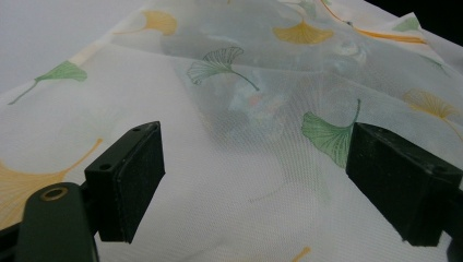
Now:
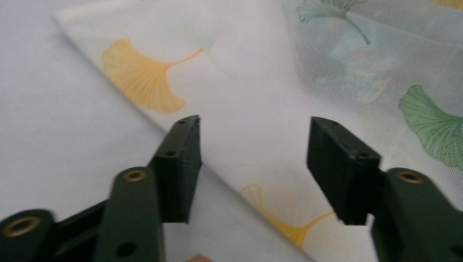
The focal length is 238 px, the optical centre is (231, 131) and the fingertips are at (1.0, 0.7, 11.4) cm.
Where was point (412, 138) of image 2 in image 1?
[323, 157]
